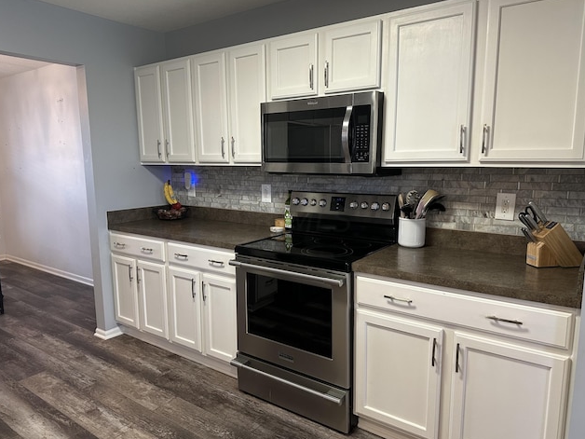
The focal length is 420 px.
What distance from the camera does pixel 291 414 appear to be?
7.69ft

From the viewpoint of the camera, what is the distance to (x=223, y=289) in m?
2.61

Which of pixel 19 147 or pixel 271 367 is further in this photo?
pixel 19 147

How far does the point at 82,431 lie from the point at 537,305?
225 centimetres

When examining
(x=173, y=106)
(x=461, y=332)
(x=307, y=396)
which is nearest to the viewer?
(x=461, y=332)

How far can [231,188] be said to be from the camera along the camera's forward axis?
3.34 metres

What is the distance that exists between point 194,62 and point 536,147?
221cm

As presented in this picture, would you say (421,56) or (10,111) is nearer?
(421,56)

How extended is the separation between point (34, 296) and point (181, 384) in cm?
261

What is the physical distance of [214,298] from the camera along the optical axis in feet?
8.75

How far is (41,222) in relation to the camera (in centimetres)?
521

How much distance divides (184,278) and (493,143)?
199 centimetres

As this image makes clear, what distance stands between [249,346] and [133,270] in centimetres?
119

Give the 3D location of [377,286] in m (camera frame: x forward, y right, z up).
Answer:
(1.98, 0.40, -0.31)

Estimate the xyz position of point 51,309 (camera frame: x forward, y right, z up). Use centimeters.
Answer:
(398, -226, -85)

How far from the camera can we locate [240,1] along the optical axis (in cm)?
283

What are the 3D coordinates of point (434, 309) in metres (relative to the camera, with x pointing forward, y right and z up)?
(1.83, 0.62, -0.39)

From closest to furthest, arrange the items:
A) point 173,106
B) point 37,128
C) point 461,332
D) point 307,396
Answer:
point 461,332
point 307,396
point 173,106
point 37,128

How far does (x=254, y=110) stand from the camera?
8.86 ft

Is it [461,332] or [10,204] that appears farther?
[10,204]

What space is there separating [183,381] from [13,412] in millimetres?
926

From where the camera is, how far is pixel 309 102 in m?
2.37

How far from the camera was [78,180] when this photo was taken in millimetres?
4520
